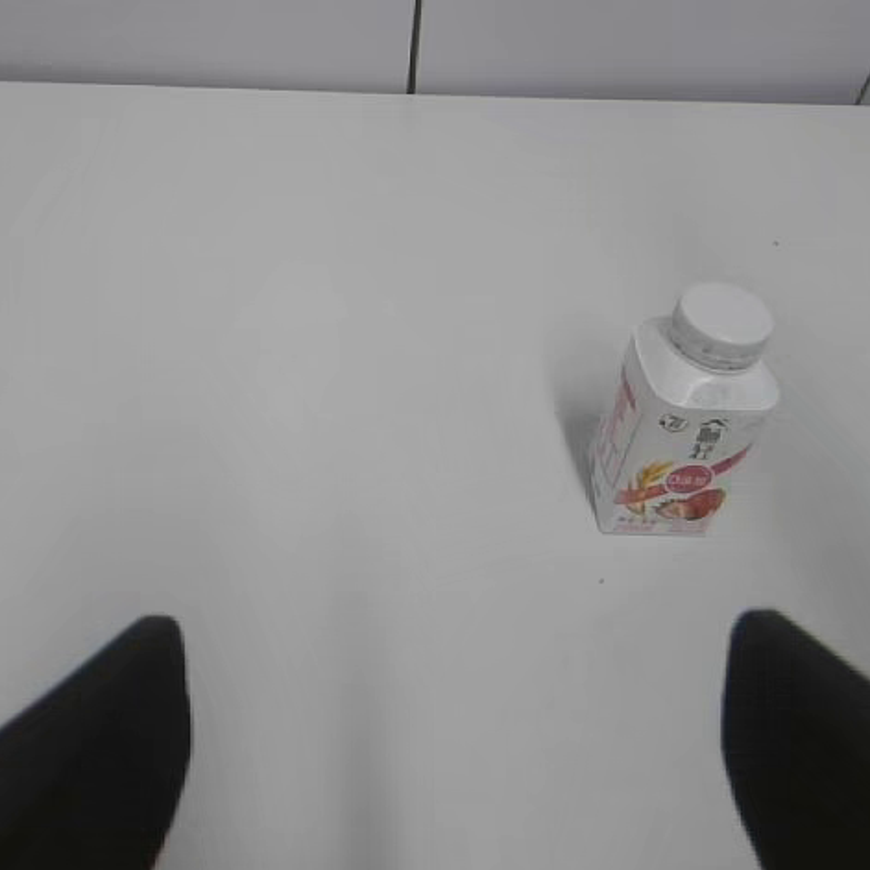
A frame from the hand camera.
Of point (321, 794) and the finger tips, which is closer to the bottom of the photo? Point (321, 794) is closer to the bottom edge than the finger tips.
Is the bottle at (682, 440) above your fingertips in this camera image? Yes.
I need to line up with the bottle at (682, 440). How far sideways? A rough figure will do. For the bottle at (682, 440): 4 in to the right.
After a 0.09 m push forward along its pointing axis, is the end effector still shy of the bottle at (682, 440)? Yes.
